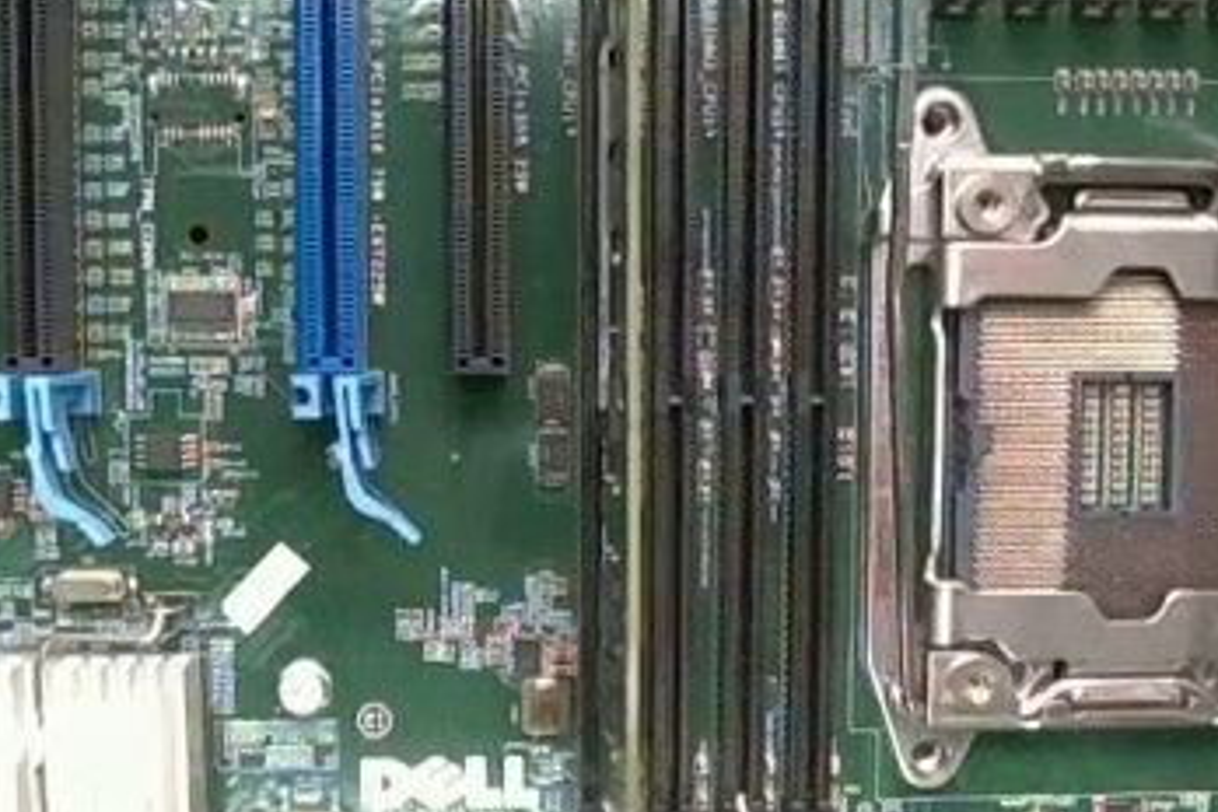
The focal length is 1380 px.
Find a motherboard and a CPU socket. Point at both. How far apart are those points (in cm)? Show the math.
Motherboard: pixel (621, 215), depth ≈ 20.0 cm
CPU socket: pixel (1118, 348), depth ≈ 20.3 cm
Difference across the image ≈ 7.6 cm
Depth difference = 20.3 - 20.0 = 0.3 cm
Distance = √(difference across the image² + depth difference²) = √(7.6² + 0.3²) = 7.6 cm
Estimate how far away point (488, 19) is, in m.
0.194
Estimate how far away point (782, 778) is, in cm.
20.5
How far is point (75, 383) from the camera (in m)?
0.190
